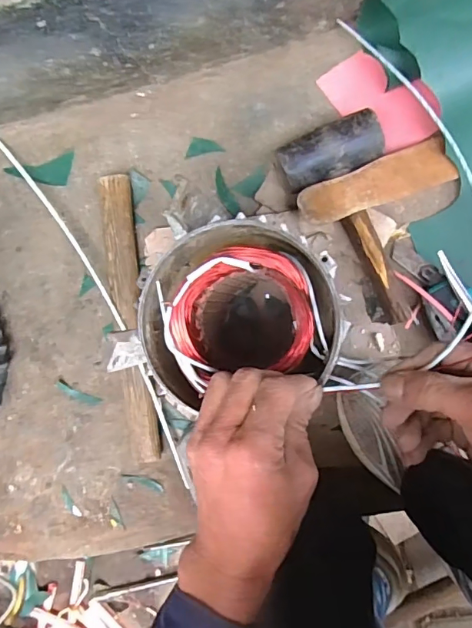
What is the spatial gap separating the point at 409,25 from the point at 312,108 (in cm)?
12.8

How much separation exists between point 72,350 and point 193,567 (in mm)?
326

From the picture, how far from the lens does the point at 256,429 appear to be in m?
0.285

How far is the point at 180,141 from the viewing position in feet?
1.816

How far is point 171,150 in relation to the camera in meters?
0.556

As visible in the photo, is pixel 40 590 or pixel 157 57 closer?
pixel 157 57

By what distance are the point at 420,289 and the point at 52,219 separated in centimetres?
41.9

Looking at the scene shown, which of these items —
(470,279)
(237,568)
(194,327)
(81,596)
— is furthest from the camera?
(81,596)

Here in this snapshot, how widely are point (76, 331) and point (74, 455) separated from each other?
148mm

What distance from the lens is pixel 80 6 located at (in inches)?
16.46

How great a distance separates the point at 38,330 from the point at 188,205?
29.2 cm

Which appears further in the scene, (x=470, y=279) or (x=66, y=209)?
(x=66, y=209)

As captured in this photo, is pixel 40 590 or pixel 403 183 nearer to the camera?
pixel 403 183

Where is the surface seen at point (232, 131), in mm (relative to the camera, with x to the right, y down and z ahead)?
(-4, -207, 542)

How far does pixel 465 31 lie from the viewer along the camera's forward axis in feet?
1.376

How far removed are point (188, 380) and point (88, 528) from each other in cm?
32.7

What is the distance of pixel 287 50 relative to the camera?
1.770 ft

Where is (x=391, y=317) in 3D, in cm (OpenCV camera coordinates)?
(15.8, 0.4, 48.6)

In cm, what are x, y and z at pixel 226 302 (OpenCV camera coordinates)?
(-1.0, -1.1, 49.3)

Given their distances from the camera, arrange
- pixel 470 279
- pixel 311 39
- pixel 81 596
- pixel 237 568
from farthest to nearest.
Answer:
pixel 81 596 > pixel 311 39 > pixel 470 279 > pixel 237 568

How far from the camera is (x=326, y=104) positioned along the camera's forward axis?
52.5cm

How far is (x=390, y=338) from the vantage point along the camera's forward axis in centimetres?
50.0

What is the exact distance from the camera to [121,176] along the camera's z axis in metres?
0.536
